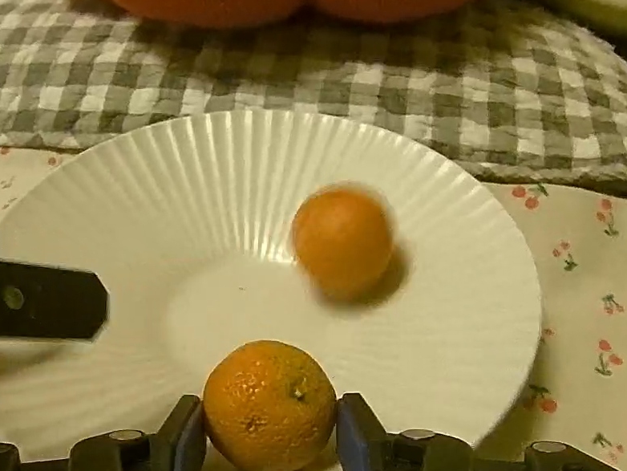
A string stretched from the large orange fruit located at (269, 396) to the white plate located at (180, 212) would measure 16 cm.
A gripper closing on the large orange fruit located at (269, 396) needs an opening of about 3 cm.
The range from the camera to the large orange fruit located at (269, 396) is 13 cm.
